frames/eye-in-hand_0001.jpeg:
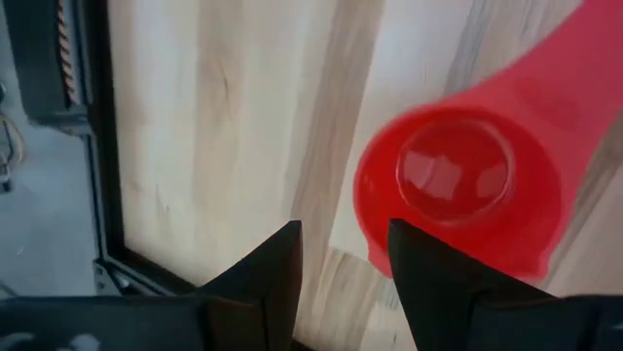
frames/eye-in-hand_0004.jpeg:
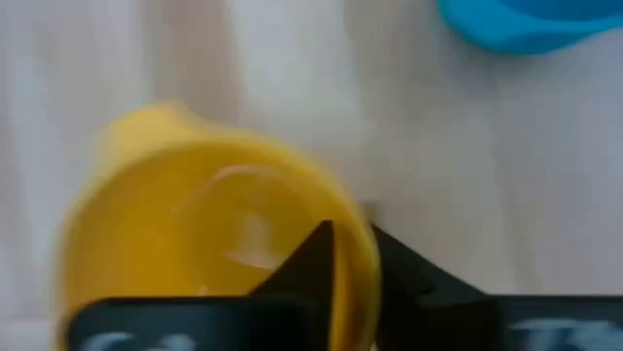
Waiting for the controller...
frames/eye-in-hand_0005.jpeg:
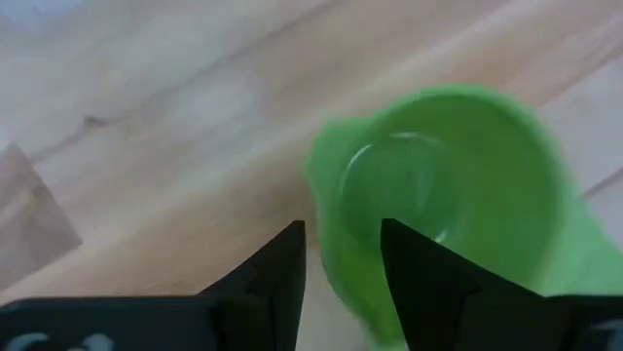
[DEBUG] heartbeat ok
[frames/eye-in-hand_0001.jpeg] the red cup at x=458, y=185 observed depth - 18 cm
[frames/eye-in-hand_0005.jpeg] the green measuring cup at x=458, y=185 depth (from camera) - 12 cm
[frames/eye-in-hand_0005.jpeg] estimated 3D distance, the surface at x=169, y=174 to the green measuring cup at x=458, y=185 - 11 cm
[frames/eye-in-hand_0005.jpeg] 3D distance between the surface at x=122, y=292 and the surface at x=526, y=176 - 15 cm
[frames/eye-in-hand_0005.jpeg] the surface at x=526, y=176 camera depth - 11 cm
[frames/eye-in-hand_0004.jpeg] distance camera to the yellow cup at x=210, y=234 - 12 cm
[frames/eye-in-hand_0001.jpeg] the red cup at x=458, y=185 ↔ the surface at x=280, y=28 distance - 14 cm
